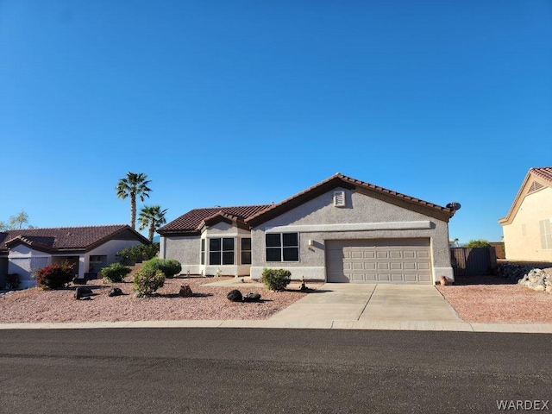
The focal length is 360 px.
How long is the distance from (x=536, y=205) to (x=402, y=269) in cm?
1512

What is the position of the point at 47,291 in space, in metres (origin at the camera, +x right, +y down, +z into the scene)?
(-11.65, 4.34, 18.61)

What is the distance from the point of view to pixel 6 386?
588 centimetres

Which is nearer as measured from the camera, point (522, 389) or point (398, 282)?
point (522, 389)

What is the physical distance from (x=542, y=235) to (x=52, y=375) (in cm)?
2983

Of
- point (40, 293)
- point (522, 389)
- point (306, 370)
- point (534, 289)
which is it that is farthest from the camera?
point (40, 293)

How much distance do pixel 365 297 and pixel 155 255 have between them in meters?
24.7

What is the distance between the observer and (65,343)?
880 centimetres

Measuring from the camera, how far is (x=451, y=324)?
9.05m

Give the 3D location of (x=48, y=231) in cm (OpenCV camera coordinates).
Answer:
(-2371, 256, 3800)

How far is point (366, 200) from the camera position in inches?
750

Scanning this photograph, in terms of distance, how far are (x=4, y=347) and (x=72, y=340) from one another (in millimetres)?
1429

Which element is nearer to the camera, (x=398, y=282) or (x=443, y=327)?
(x=443, y=327)

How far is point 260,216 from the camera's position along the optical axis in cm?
2023

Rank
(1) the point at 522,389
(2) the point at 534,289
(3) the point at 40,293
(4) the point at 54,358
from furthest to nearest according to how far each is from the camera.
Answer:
(3) the point at 40,293 > (2) the point at 534,289 > (4) the point at 54,358 > (1) the point at 522,389

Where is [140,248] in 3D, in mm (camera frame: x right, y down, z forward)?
(-12586, 3876, 33750)

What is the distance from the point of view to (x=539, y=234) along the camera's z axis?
26.2 m

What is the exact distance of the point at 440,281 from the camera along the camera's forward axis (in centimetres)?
1739

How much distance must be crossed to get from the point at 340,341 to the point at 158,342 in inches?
164

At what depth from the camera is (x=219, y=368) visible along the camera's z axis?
20.9 ft

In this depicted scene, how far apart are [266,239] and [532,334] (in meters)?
13.8

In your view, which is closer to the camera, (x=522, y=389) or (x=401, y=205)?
(x=522, y=389)

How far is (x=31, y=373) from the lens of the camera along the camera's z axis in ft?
21.4
